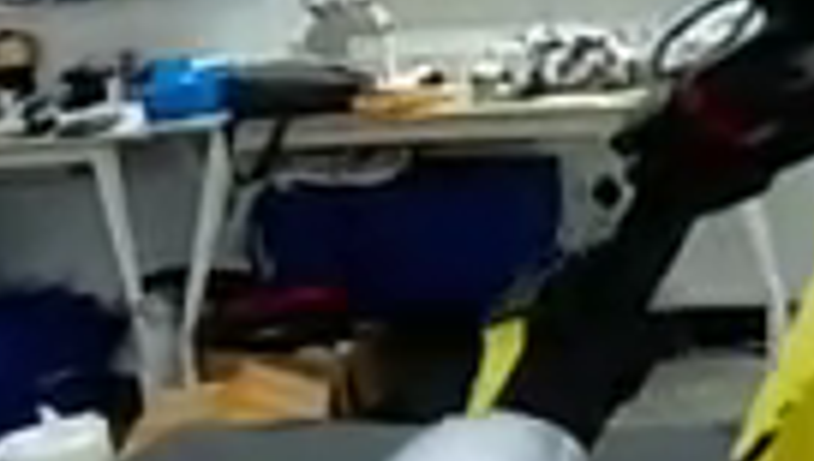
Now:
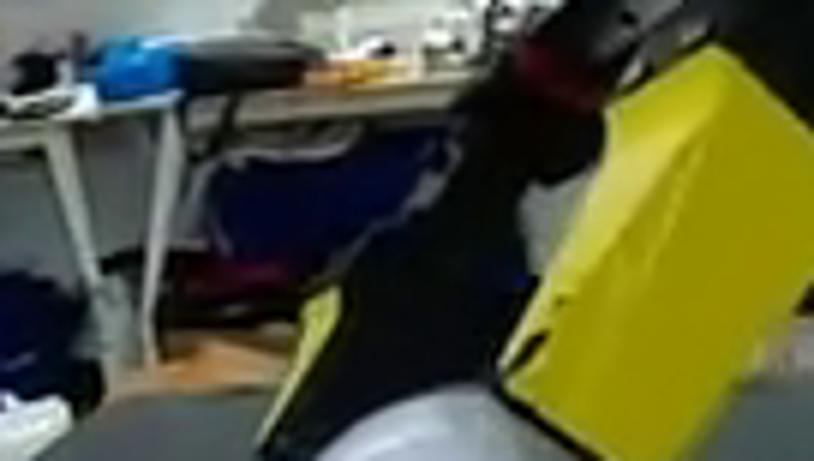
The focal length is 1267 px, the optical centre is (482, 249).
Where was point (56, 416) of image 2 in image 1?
[95, 431]
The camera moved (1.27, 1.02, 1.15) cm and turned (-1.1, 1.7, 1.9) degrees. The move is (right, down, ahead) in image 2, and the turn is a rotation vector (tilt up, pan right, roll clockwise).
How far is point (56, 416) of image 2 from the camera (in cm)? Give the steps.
Match in image 1: (95, 431)
Lens distortion: too large to triangulate
Estimated depth ≈ 244.0 cm
